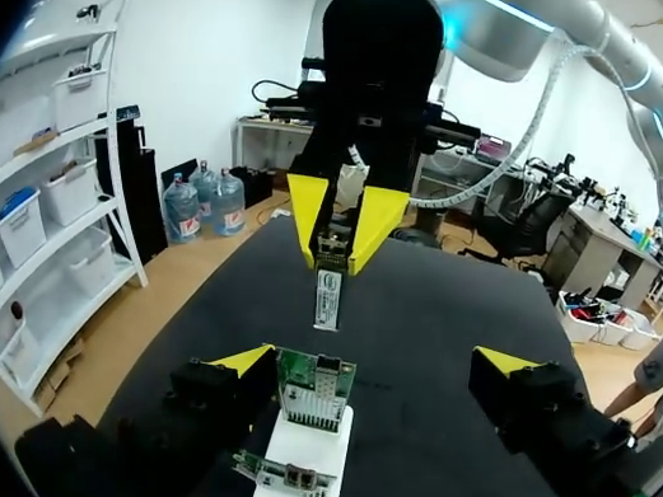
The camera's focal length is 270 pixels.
The vector from the module at (x=327, y=294) to point (x=185, y=318) has a length of 32.5 cm.
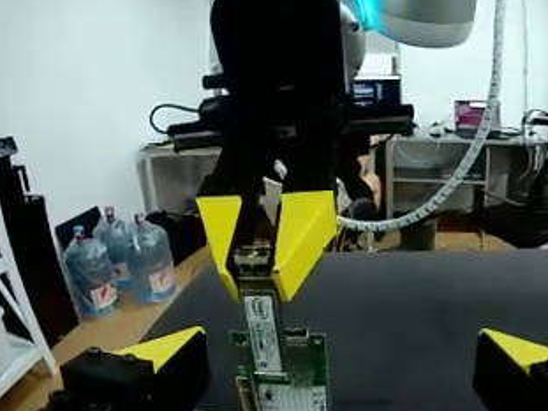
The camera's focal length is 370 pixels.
The vector from point (x=466, y=318) to the optical module at (x=263, y=330) has a length of 41.5 cm.
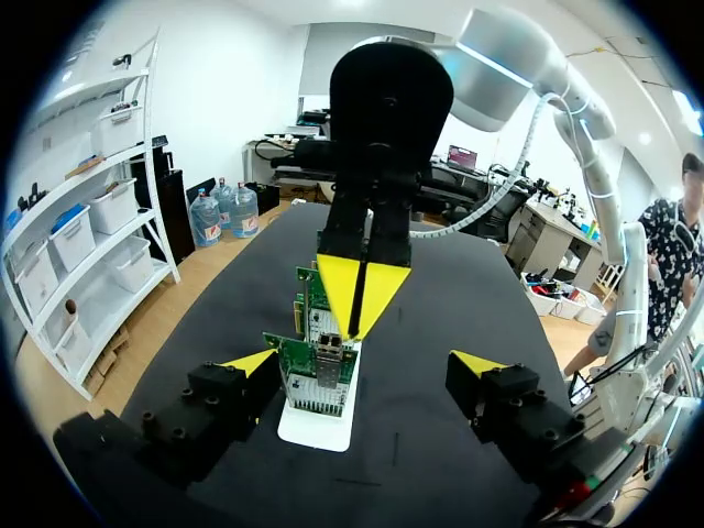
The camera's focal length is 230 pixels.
The vector from the cards at (x=318, y=370) to point (x=176, y=321) has a length of 143.6 cm.
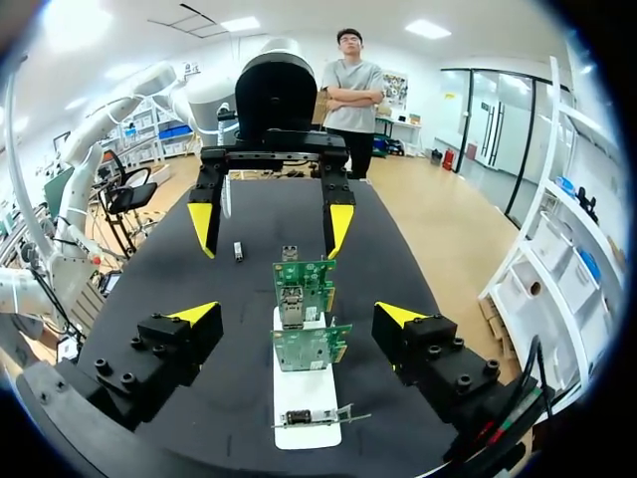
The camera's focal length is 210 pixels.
The vector from the boxy metal network port at (x=291, y=301) to point (x=401, y=103) has a length of 458.3 cm.
